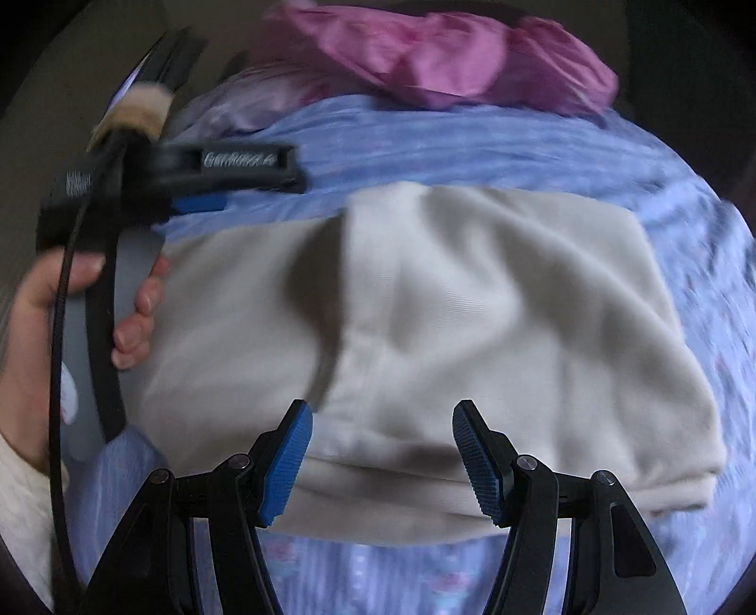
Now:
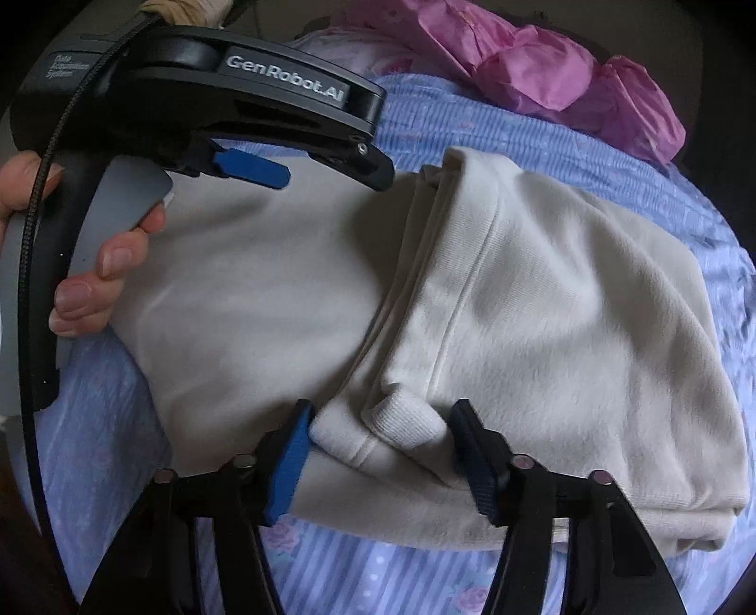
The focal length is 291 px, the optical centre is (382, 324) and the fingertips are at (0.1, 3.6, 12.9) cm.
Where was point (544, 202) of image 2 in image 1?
[447, 218]
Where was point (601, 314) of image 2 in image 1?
[520, 311]
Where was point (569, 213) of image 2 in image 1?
[471, 223]
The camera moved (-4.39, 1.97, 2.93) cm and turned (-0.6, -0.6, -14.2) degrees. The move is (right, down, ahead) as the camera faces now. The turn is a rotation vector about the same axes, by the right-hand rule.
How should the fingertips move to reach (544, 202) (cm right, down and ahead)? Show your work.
Same point in image 1: (447, 218)
Lens distortion: too large to triangulate
Depth ≈ 15.3 cm
Right of the camera ≈ 10.3 cm
Down from the camera ≈ -7.8 cm
From the fingertips = (right, down, depth) − fingertips = (10.3, -7.8, 15.3) − (0.1, 3.6, 12.9) = (10.2, -11.4, 2.4) cm
Is that point where the fingertips would close? no
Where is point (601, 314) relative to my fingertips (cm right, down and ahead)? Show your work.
Same point in image 1: (520, 311)
Lens distortion: too large to triangulate
Depth ≈ 13.5 cm
Right of the camera ≈ 12.8 cm
Down from the camera ≈ -0.6 cm
From the fingertips = (right, down, depth) − fingertips = (12.8, -0.6, 13.5) − (0.1, 3.6, 12.9) = (12.7, -4.2, 0.6) cm
Is that point where the fingertips would close? no
